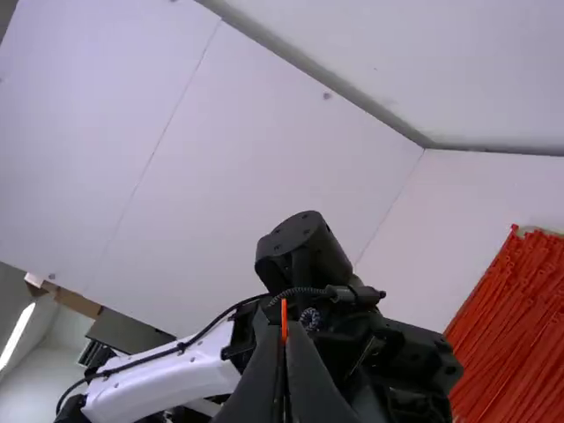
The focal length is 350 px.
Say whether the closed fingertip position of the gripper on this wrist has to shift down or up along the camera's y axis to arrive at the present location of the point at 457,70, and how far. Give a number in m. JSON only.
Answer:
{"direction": "up", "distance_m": 0.256}

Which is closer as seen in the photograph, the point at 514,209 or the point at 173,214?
the point at 514,209

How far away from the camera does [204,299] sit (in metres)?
0.915

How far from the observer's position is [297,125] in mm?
853

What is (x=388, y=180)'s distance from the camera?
0.912m

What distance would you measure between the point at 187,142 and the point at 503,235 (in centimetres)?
68.0

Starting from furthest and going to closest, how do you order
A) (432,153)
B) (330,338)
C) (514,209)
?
(432,153) > (514,209) > (330,338)

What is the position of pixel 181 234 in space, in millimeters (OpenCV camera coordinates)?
(-255, 49, 871)

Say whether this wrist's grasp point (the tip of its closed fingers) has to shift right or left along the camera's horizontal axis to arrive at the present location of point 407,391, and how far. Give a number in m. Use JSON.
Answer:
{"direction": "right", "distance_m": 0.077}

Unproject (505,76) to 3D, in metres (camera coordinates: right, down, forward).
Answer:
(0.305, -0.192, 0.470)

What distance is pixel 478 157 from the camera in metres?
0.711

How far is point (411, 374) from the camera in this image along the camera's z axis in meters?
0.227

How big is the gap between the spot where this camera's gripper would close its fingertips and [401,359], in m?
0.159

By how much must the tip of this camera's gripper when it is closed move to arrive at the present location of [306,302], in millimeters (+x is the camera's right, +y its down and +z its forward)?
(17, 32, 172)

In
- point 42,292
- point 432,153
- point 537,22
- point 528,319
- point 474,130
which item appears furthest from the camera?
point 42,292

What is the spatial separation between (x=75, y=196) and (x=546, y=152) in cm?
98.6

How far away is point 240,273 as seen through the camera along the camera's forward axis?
912mm

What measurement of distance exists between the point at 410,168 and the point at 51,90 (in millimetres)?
883

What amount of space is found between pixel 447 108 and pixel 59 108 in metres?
0.834

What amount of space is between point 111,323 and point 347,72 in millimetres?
1574

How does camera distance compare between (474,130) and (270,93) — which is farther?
(270,93)

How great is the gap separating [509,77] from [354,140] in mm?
433

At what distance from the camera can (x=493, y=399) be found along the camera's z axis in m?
0.441

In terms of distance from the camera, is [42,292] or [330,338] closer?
[330,338]

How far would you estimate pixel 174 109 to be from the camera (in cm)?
80.8

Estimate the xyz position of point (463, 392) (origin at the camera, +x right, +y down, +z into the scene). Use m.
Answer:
(0.254, 0.250, 0.483)

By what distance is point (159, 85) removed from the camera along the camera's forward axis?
79.3 cm
